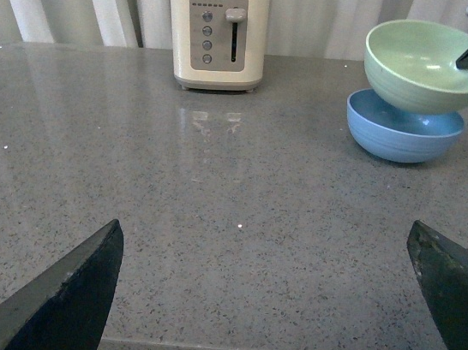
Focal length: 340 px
(1) Looking at this frame, how far are the fingertips from the blue bowl seen at [400, 136]?
a: 31.7 centimeters
b: 11.2 centimeters
c: 22.4 centimeters
d: 15.9 centimeters
Solution: a
(2) which way to nudge the arm for the green bowl seen at [411, 56], left or right
a: left
b: right
Solution: b
(3) How far must the jaws travel forward to reach the level of the green bowl seen at [411, 56]?
a: 121.9 centimeters
b: 66.7 centimeters
c: 36.5 centimeters
Solution: c
